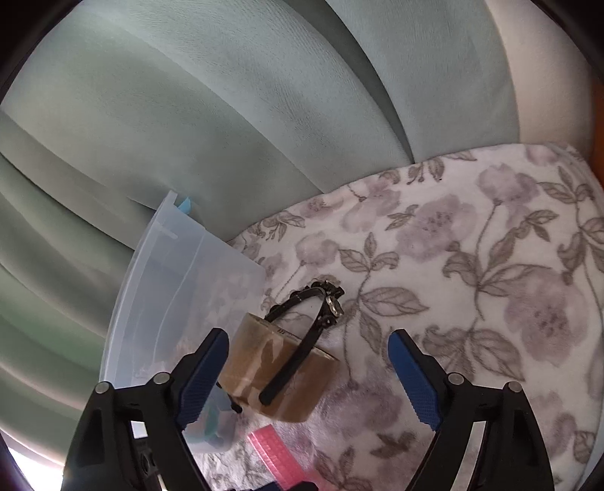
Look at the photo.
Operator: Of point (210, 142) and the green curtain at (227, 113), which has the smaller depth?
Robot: green curtain at (227, 113)
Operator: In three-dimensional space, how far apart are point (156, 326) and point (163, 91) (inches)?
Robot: 8.7
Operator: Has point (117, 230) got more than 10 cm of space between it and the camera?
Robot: yes
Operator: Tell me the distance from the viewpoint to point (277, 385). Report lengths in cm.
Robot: 11.7
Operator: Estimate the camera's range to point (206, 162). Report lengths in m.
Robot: 0.230
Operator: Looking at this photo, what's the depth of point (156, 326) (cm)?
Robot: 17.5
